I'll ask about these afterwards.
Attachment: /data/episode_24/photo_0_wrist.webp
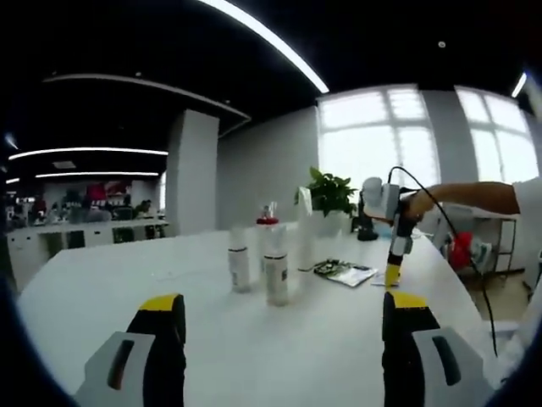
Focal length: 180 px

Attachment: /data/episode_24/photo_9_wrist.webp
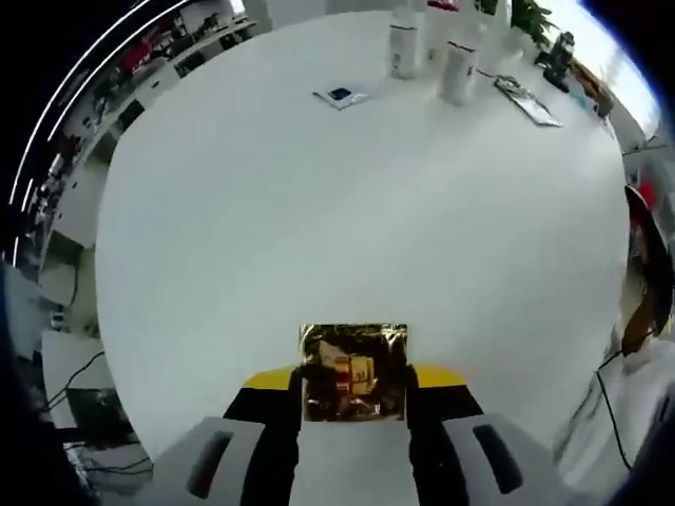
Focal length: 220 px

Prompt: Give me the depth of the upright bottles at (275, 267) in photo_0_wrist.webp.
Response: 10.3 inches

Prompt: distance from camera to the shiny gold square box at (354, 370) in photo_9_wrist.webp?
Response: 4.7 inches

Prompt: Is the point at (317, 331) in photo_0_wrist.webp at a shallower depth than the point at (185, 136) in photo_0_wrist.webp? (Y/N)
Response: Y

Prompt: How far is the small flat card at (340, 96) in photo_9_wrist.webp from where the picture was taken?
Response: 8.4 inches

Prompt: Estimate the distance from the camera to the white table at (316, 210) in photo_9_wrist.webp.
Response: 6.5 inches

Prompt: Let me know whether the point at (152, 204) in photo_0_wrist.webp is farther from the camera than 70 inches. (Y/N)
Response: Y

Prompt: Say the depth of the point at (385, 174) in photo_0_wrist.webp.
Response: 77.6 inches

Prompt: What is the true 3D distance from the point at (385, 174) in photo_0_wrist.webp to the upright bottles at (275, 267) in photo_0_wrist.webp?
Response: 89.0 inches

